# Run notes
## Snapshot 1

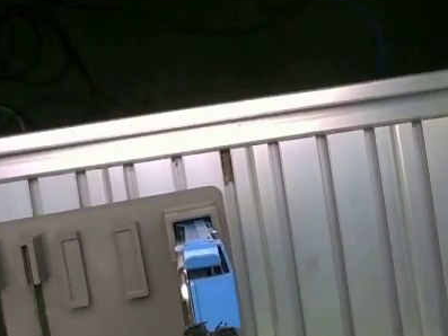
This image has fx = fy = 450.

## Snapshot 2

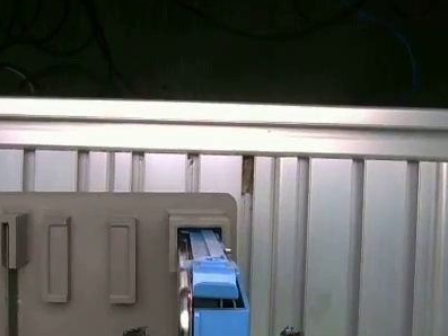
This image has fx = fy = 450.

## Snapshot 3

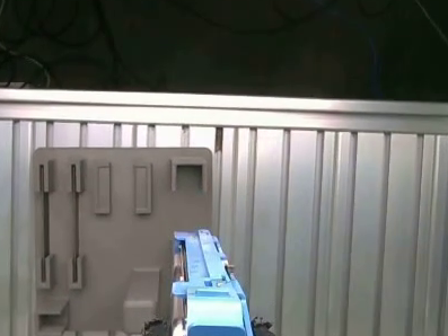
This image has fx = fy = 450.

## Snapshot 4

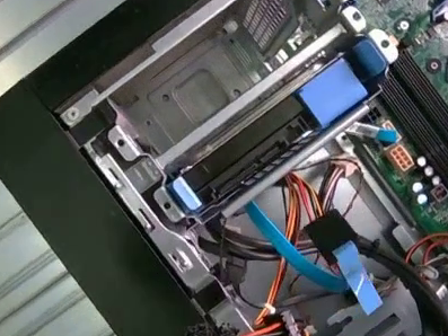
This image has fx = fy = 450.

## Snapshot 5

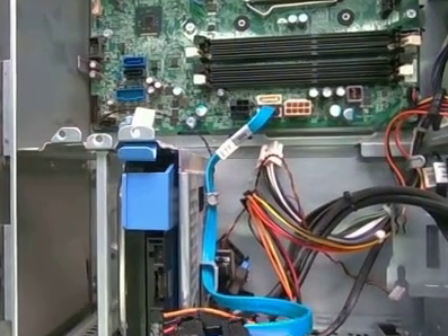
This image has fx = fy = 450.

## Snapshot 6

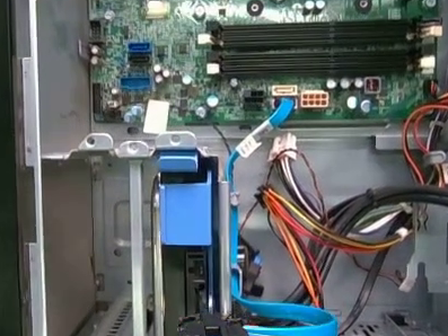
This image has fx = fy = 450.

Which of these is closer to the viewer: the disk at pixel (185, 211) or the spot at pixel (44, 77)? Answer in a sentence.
The disk at pixel (185, 211) is closer to the camera.
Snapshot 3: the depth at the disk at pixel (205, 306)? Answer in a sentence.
The camera is 14.2 centimeters from the disk at pixel (205, 306).
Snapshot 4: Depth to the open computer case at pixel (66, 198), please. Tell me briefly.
18.9 centimeters from the camera.
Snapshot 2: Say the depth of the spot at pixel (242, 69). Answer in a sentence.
It's 115.8 centimeters away.
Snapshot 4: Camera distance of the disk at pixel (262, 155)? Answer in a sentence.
It's about 21.6 centimeters away.
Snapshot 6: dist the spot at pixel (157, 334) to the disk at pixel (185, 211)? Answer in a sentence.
My estimate is 5.9 centimeters.
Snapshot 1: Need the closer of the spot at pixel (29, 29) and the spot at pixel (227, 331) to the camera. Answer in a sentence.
The spot at pixel (227, 331) is in front.
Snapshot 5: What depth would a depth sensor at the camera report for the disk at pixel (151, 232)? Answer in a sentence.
Its depth is about 20.8 centimeters.
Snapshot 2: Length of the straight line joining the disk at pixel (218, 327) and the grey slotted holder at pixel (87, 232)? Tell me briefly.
Roughly 17.1 centimeters in a straight line.
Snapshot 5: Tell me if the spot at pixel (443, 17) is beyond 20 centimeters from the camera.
yes
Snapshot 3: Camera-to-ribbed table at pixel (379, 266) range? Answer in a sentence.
The depth is 55.6 centimeters.
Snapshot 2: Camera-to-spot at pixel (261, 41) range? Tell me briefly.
116.0 centimeters from the camera.
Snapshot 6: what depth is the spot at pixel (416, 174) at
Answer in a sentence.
The camera is 31.8 centimeters from the spot at pixel (416, 174).
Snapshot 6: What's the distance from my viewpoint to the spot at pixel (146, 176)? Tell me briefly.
Depth: 19.9 centimeters.
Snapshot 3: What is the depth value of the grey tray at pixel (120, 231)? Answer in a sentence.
It's roughly 51.2 centimeters from the lens.
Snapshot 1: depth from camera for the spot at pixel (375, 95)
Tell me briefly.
Roughly 37.9 centimeters.
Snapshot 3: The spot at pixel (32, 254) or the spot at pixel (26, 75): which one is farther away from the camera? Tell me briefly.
Farther: the spot at pixel (26, 75)
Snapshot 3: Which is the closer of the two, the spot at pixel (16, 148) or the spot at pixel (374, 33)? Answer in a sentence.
It looks like the spot at pixel (16, 148) is nearer.
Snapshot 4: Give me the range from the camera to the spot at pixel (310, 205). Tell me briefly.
Looks like 30.1 centimeters.
